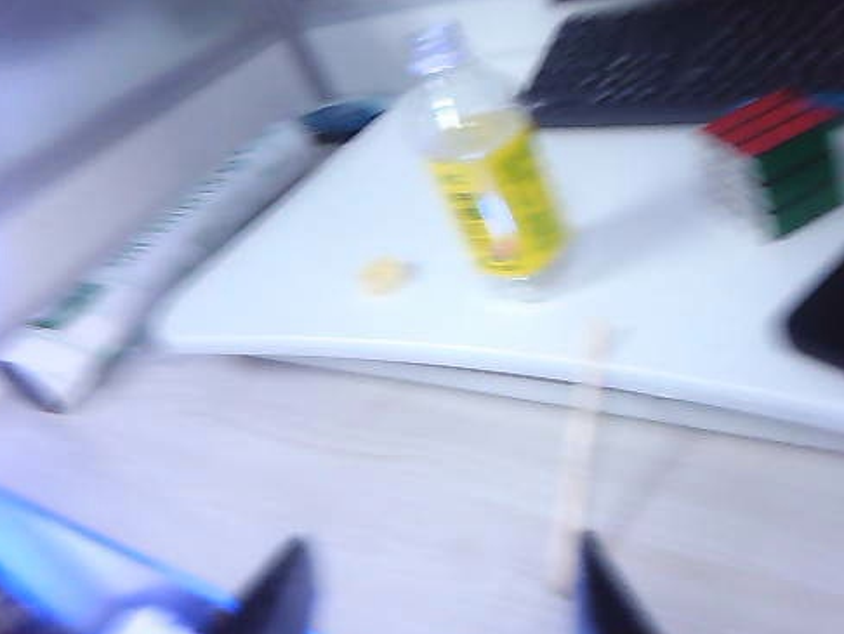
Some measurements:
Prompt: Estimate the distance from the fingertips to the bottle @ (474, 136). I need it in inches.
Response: 13.9 inches

